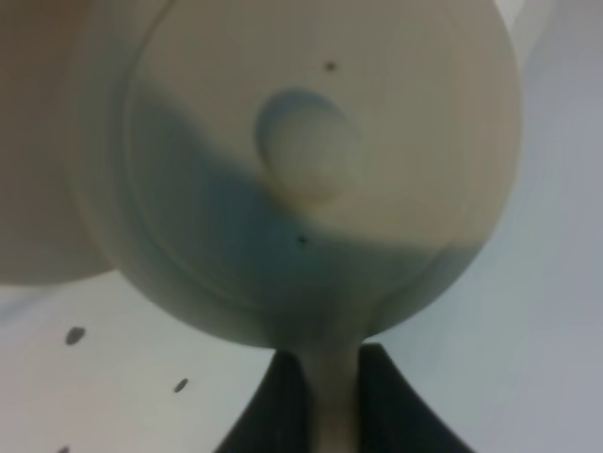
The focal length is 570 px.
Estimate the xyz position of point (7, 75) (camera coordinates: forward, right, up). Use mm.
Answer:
(131, -67, 34)

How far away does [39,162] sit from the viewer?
0.151 metres

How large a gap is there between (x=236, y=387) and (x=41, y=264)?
0.177 meters

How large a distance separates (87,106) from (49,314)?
0.258 feet

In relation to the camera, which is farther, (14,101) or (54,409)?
(54,409)

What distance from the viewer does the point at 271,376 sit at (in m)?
0.102

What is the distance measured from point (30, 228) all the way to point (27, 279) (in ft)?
0.067

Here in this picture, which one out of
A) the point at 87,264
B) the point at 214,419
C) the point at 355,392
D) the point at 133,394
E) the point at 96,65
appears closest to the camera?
the point at 355,392

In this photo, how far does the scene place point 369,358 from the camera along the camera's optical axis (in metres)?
0.108

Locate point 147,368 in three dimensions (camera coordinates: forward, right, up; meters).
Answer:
(0.252, -0.068, -0.061)

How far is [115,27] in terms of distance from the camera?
143 millimetres

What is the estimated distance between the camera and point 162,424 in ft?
0.946

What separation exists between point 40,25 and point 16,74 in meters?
0.012

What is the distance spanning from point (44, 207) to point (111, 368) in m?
0.095

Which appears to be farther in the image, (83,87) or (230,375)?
(230,375)

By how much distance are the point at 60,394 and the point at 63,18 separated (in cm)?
14.4

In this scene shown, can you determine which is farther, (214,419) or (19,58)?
(214,419)

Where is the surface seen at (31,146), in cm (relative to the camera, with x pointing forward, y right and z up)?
(14.7, -6.9, 2.0)

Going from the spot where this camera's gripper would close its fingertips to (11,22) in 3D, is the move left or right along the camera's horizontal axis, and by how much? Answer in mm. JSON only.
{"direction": "left", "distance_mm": 66}

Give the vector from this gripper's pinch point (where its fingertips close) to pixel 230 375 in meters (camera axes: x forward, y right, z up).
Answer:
(0.192, -0.042, -0.050)

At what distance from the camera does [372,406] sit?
93mm

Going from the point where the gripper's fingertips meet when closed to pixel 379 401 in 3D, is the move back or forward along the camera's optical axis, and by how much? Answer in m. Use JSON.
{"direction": "back", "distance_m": 0.028}

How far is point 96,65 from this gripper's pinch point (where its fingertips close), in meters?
0.092

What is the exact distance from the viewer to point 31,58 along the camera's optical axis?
133 millimetres

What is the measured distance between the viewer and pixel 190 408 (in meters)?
0.301

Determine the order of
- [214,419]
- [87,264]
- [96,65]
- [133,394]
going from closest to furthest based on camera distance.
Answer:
[96,65] → [87,264] → [133,394] → [214,419]

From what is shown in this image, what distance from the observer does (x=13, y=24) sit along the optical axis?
12.6 centimetres
